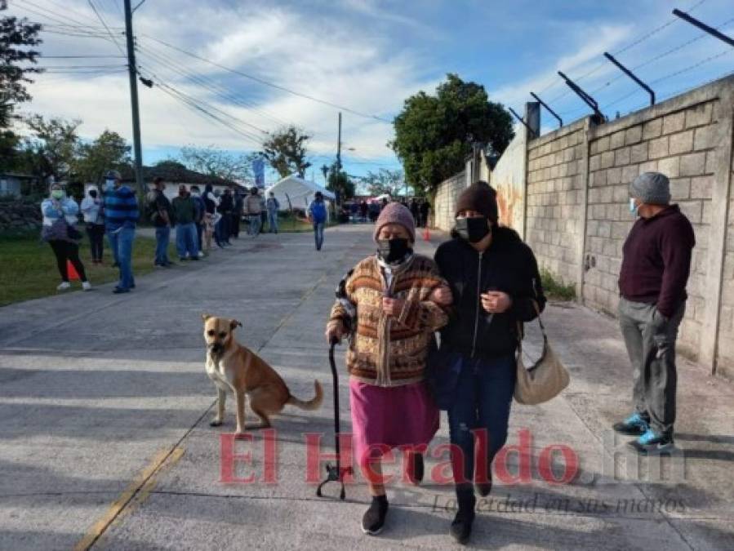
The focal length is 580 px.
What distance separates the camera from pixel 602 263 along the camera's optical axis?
25.7 ft

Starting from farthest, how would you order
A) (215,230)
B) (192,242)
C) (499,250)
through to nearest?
(215,230), (192,242), (499,250)

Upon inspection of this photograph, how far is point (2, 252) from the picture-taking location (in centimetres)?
1498

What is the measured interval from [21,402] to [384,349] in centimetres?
327

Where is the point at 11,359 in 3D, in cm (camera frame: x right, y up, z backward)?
(-345, -82, -561)

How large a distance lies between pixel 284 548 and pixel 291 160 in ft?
226

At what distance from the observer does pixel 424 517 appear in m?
2.92

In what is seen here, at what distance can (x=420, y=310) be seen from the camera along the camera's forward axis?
2.68m

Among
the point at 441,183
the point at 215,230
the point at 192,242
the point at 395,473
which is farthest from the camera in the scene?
the point at 441,183

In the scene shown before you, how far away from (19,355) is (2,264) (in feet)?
26.4

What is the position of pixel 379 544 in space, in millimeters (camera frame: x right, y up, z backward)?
(57, -1259, -2699)

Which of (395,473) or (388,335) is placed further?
(395,473)

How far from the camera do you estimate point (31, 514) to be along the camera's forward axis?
2.86m

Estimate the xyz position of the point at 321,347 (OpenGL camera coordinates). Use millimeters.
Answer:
(-476, -749, -6020)

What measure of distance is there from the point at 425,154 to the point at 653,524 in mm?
27281

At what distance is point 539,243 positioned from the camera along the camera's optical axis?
35.9 ft

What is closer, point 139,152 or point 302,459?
point 302,459

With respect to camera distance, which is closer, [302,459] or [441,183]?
[302,459]

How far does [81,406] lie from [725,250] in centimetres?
542

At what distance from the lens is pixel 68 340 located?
20.7 feet

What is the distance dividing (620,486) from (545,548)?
86cm

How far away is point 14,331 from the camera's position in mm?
6730

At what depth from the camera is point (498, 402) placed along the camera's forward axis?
281 centimetres
